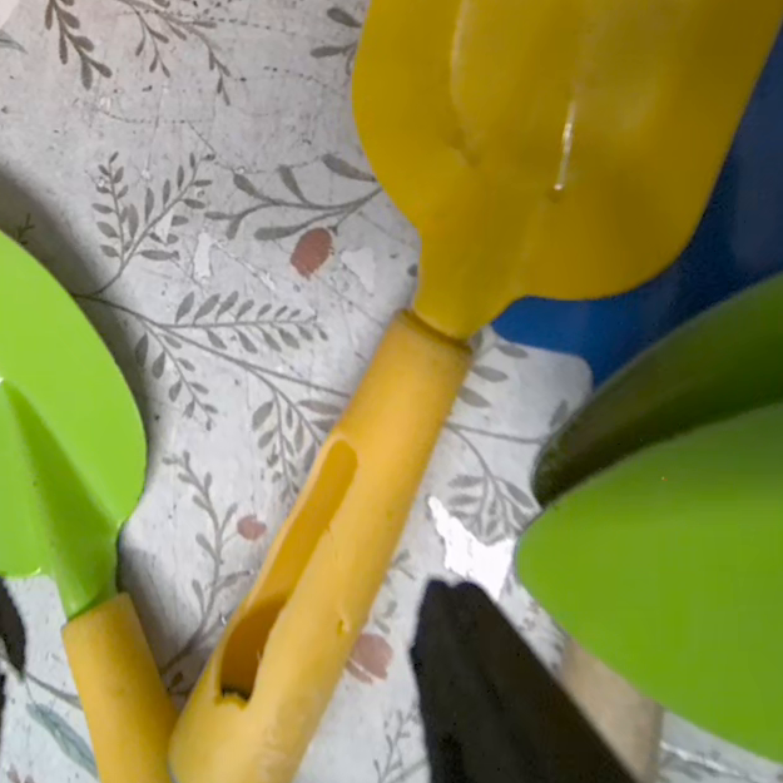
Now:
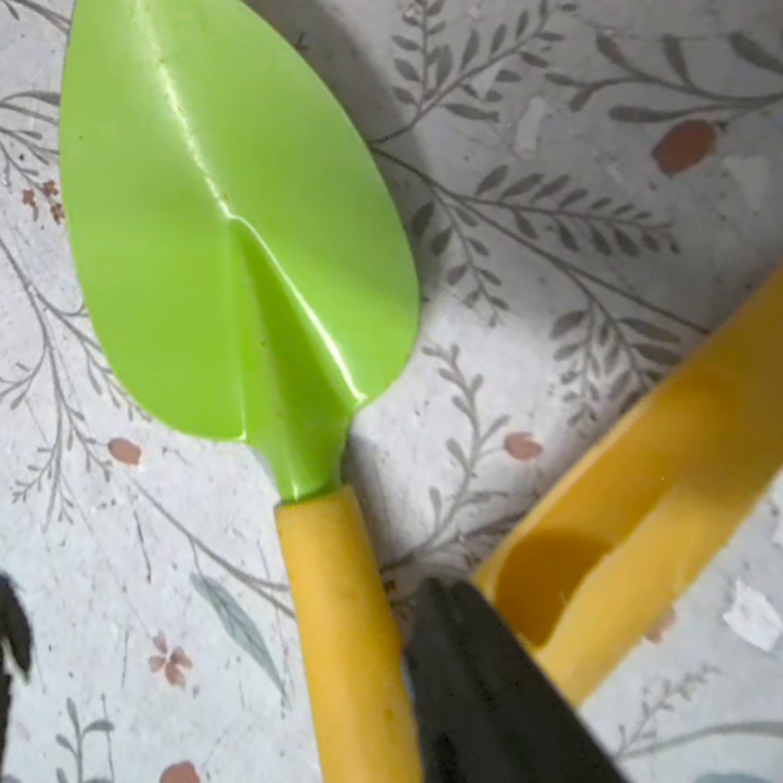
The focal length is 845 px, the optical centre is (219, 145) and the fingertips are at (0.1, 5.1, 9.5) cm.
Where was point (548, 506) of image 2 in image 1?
[262, 578]
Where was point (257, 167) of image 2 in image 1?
[3, 335]
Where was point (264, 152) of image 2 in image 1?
[5, 321]
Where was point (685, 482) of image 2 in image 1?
[329, 537]
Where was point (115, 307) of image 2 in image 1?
out of view
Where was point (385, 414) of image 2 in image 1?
[146, 523]
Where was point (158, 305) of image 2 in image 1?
out of view
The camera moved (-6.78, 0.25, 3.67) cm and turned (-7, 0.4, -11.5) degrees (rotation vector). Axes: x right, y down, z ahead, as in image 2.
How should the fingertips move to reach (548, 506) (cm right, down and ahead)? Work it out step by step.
In image 1: (262, 578)
Lens distortion: small
With the camera's turn undone = (262, 578) rotated by (7, -0.4, 11.5) degrees = (181, 455)
Disparity in x = 181 - 548 = -367 px
Pixels from centre = 181 - 219 = -38 px
Depth = (focal length · move right - pixels from centre · move ahead) / disparity = (845 · (-6.78) - (-38) · 3.67) / (-367) = (-5729.1 - (-139.46)) / (-367) = -5589.64 / (-367) = 15.2 cm
Right of the camera ≈ 5.9 cm
Down from the camera ≈ 6.1 cm
Offset = (right, down, depth) - fingertips = (5.9, 6.1, 15.2) - (0.1, 5.1, 9.5) = (5.8, 1.0, 5.7) cm
If I closed now, would that point be between the fingertips? no
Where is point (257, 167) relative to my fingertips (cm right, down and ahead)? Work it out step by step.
In image 1: (3, 335)
Lens distortion: small
With the camera's turn undone = (3, 335) rotated by (7, -0.4, 11.5) degrees = (-23, 183)
Disparity in x = -23 - 257 = -280 px
Pixels from centre = -23 - 219 = -242 px
Depth = (focal length · move right - pixels from centre · move ahead) / disparity = (845 · (-6.78) - (-242) · 3.67) / (-280) = (-5729.1 - (-888.14)) / (-280) = -4840.96 / (-280) = 17.3 cm
Right of the camera = (x - centre x) · depth / focal length = (257 - 219) · 17.3 / 845 = 0.8 cm
Down from the camera = (y - centre y) · depth / focal length = (167 - 145) · 17.3 / 845 = 0.5 cm
Offset = (right, down, depth) - fingertips = (0.8, 0.5, 17.3) - (0.1, 5.1, 9.5) = (0.7, -4.6, 7.8) cm
If I closed now, would that point be between the fingertips? no
